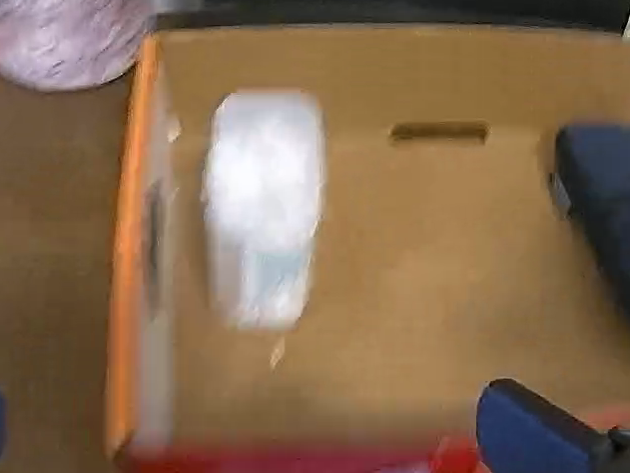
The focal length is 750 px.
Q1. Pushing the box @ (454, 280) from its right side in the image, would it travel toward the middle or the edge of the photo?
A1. The middle.

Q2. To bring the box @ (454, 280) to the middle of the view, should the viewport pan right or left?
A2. Right.

